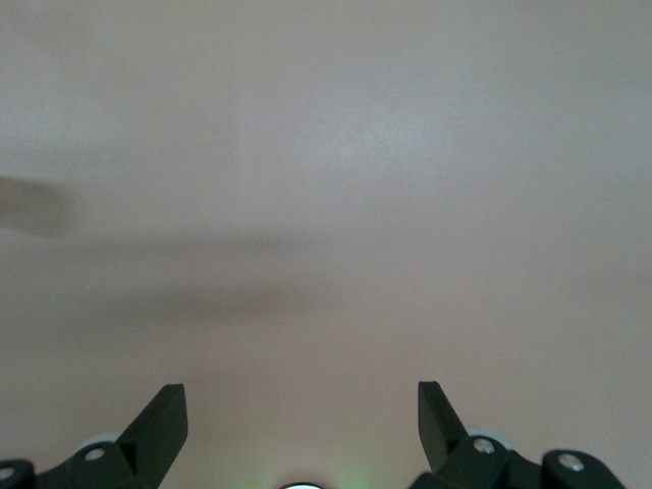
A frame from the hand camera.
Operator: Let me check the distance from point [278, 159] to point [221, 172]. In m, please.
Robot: The distance is about 0.090 m.
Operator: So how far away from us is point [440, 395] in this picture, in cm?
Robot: Somewhere near 13.4 cm.
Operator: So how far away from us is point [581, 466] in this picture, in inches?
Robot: Point [581, 466] sits about 3.7 in away.
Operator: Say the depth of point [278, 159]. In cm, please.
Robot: Roughly 60.9 cm from the viewpoint.
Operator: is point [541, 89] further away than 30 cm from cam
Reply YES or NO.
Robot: YES
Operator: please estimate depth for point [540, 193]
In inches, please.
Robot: Approximately 24.9 in.
